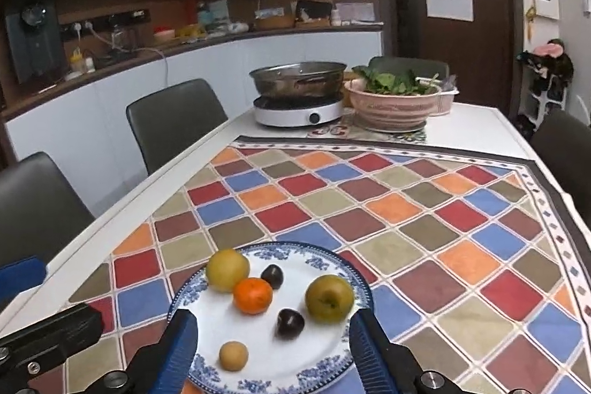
So to get the steel pot at 311,79 to the green apple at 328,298, are we moving it closer to the camera or farther from the camera? Answer: closer
Looking at this image, is the green apple too wide for a gripper whose fingers open to 0.1 meters? Reply YES or NO. Answer: NO
Down or up: in the picture, where is the green apple compared with the steel pot at 311,79? Answer: down
